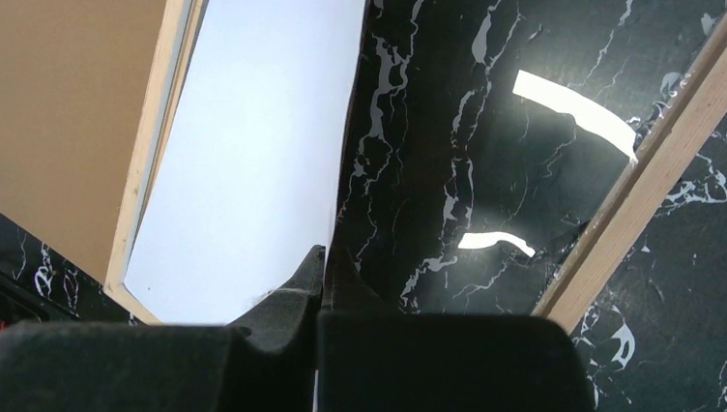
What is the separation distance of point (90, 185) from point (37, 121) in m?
0.089

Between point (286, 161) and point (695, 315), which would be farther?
point (286, 161)

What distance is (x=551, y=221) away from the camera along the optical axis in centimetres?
24.8

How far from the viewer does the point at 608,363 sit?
0.252 meters

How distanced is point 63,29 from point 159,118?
13.9 cm

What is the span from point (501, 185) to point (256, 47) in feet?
0.625

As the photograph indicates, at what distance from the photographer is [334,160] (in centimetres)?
28.9

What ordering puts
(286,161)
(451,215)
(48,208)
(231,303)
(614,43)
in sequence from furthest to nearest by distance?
(48,208) → (231,303) → (286,161) → (451,215) → (614,43)

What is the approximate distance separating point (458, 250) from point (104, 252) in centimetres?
32.9

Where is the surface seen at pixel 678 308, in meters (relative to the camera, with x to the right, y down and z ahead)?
(0.173, 0.056, 0.234)

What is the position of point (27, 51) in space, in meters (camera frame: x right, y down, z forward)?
(-0.317, -0.145, 0.380)

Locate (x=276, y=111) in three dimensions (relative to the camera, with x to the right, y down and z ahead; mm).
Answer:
(-63, -67, 297)

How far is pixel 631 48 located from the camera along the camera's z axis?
219 millimetres

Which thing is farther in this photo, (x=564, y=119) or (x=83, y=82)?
(x=83, y=82)

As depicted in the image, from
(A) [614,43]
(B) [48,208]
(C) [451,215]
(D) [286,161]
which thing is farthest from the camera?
(B) [48,208]

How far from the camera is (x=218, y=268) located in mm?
340

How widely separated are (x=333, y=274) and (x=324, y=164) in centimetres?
18.8

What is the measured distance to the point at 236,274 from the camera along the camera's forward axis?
33.4 cm

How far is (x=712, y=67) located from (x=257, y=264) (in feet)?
0.989

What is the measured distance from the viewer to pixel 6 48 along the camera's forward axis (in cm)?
38.9

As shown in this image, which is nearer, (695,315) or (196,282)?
(695,315)

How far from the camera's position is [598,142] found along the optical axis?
0.232 m

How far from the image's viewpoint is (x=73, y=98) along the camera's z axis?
14.52 inches
